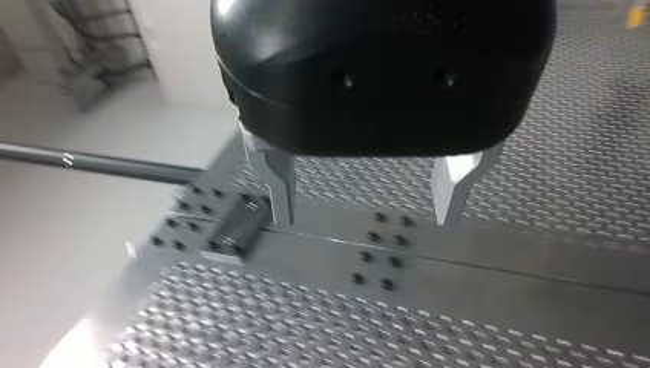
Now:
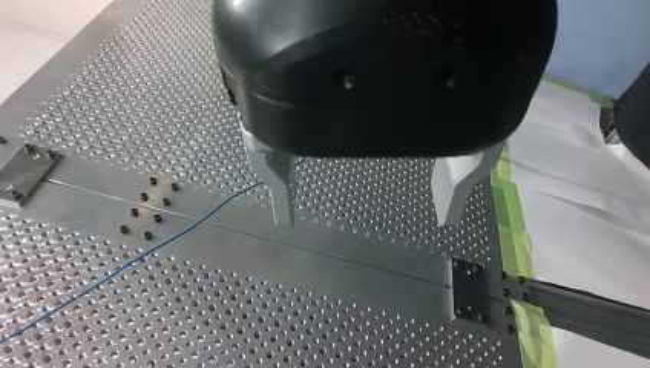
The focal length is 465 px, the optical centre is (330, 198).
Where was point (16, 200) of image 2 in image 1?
[236, 254]
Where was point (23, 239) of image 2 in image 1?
[246, 299]
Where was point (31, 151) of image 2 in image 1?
[245, 199]
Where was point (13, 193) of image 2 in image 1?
[232, 247]
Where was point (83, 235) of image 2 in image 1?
[311, 289]
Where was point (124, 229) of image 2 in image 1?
[357, 277]
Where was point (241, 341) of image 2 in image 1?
out of view
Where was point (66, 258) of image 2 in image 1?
[295, 319]
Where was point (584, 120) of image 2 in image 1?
out of view
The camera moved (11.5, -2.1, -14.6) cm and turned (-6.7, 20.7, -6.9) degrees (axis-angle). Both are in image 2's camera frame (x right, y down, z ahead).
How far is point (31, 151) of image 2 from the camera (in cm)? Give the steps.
Match in image 1: (245, 199)
Lens distortion: small
With the camera's turn undone = (245, 199) rotated by (6.7, -20.7, 6.9) degrees = (53, 117)
Disparity in y = 117 − 151 = -34 px
Pixels from centre = 117 − 198 = -81 px
Depth = (focal length × move down − pixels from centre × move ahead) ÷ disparity = (465 × (-2.1) − (-81) × (-14.6)) ÷ (-34) = (-976.5 − 1182.6) ÷ (-34) = -2159.1 ÷ (-34) = 63.5 cm
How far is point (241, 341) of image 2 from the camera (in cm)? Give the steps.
Match in image 1: out of view, so can't triangulate
Depth by eye ≈ 53.8 cm
